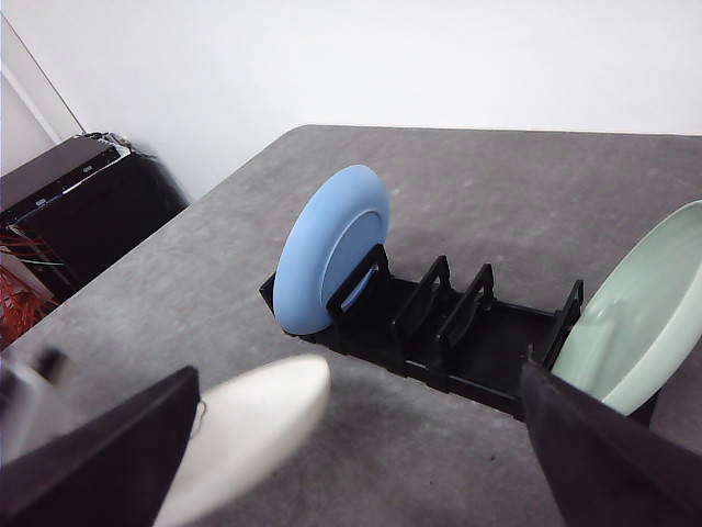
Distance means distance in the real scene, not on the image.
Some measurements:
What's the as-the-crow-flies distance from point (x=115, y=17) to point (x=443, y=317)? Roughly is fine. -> 4 feet
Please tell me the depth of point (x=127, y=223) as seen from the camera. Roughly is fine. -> 6 feet
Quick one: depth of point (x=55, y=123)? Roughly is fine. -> 7 feet
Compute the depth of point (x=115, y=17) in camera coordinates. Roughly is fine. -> 4 feet
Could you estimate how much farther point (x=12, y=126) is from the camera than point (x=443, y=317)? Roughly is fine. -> 5 feet
